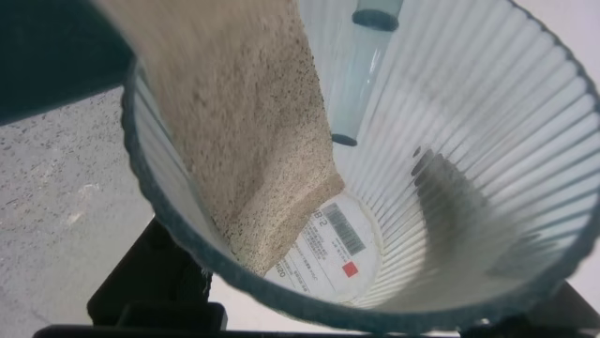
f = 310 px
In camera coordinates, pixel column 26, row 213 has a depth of 23.5 centimetres.
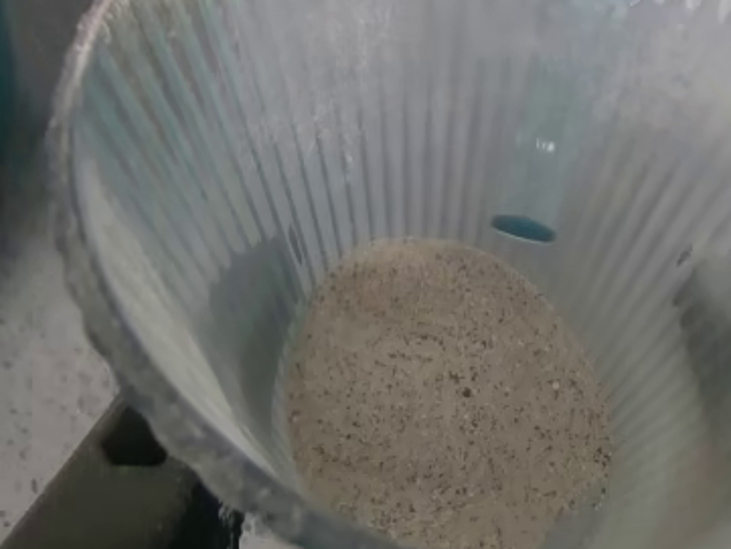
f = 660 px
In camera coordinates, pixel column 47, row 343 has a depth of 21.5 centimetres.
